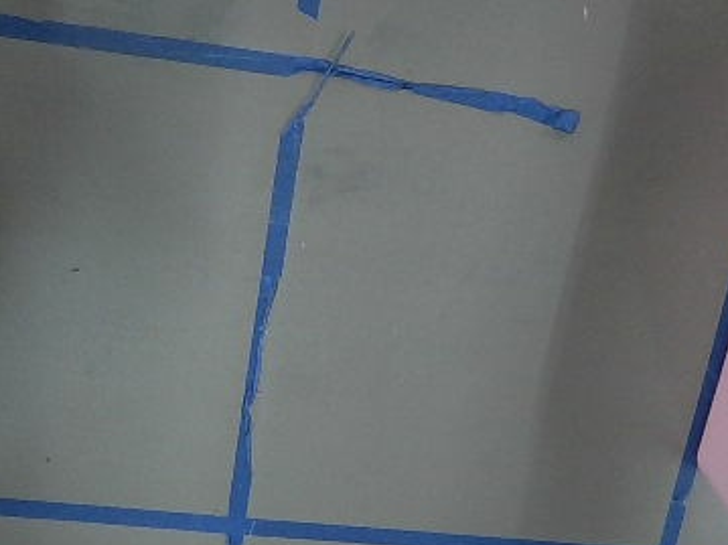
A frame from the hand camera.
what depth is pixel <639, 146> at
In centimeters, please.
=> 45.4
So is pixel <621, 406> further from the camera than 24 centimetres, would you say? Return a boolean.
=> true
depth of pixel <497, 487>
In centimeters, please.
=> 49.8
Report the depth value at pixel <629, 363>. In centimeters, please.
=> 48.6
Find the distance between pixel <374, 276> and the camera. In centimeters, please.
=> 45.8
